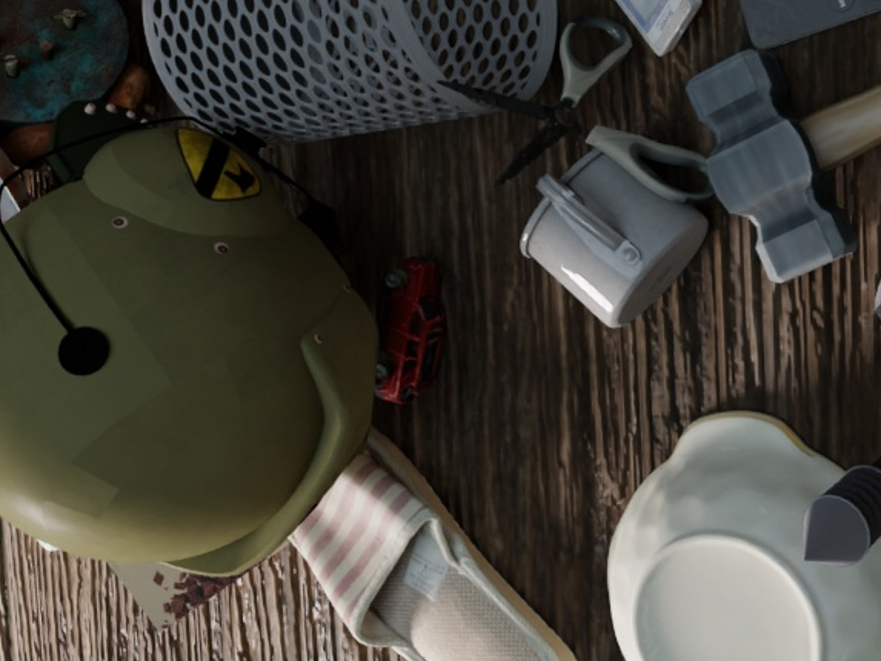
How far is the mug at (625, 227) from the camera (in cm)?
76.0
